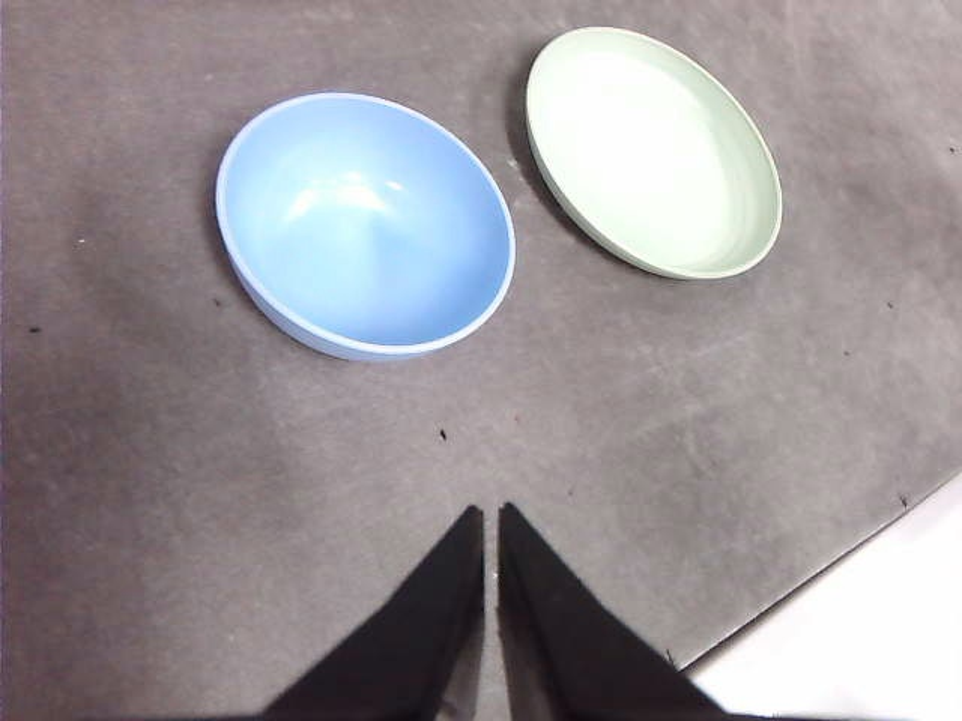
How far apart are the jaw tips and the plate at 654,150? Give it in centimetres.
It measures 42.5cm.

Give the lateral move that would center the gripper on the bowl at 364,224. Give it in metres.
Probably 0.068m to the left.

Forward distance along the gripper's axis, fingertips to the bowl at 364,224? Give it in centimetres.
Around 25.5cm forward.

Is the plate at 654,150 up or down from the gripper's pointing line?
You'd move up.

